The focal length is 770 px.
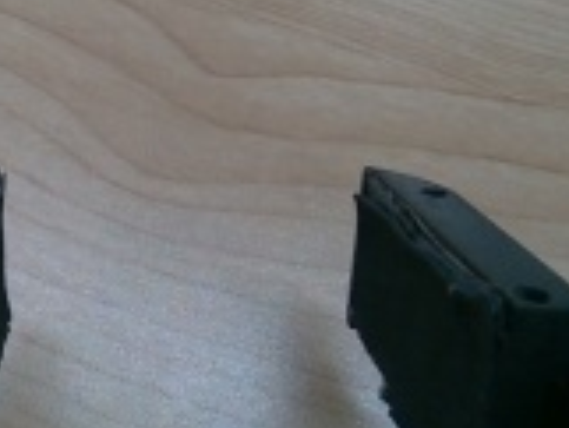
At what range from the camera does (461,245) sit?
0.09 m

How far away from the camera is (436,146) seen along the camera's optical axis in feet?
0.48

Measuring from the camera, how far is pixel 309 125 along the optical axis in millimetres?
144

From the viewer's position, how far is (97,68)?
0.467ft

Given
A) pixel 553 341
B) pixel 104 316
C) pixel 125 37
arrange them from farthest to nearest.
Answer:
pixel 125 37 > pixel 104 316 > pixel 553 341

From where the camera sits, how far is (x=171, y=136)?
13.8 centimetres

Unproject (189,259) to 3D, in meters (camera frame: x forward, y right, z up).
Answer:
(0.128, -0.016, -0.008)

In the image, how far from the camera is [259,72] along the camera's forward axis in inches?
5.81

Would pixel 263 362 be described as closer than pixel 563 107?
Yes

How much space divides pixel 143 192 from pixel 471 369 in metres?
0.07

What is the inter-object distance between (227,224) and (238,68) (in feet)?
0.11

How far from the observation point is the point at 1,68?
139 millimetres

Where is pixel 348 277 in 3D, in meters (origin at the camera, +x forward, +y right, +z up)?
(0.132, 0.010, -0.010)

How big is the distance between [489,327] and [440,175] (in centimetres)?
7.1

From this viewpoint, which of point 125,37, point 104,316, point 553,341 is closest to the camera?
point 553,341

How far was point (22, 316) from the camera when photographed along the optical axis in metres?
0.12

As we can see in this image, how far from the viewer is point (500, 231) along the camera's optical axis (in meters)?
0.09

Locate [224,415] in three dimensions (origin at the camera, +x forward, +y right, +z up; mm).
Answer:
(118, -9, -30)

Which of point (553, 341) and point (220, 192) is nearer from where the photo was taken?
point (553, 341)

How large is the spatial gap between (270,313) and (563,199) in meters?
0.06

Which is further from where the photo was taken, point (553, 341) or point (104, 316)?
point (104, 316)

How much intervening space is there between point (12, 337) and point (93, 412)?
1.8cm

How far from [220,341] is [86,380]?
22 mm
